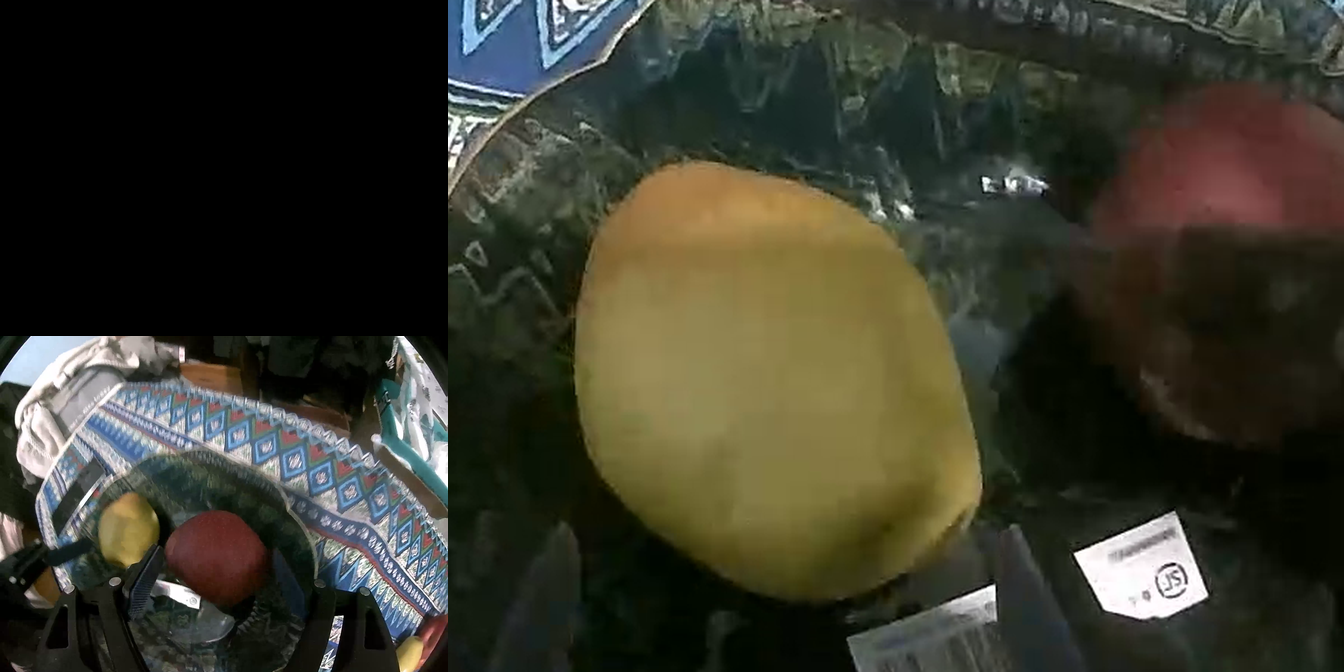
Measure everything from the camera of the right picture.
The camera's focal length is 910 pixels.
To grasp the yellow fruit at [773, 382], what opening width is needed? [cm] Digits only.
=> 6
